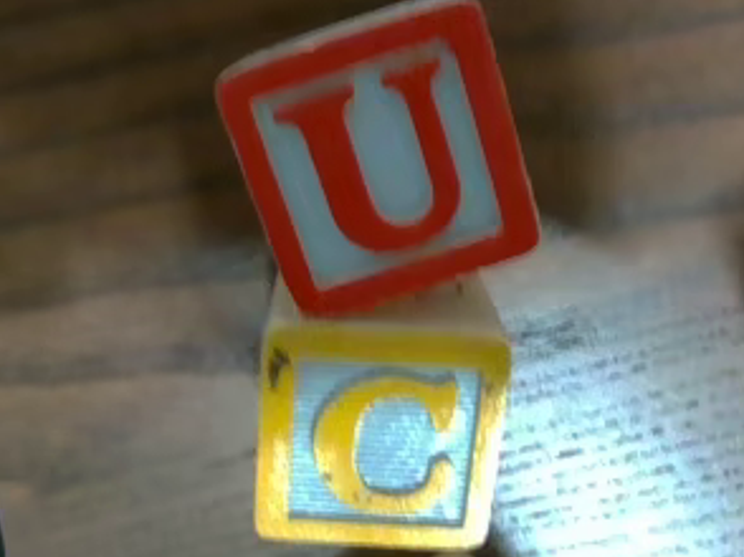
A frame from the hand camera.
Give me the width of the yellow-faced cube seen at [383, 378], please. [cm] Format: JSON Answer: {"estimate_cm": 2.9}
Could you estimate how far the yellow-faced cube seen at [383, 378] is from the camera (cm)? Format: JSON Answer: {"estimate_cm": 9.8}
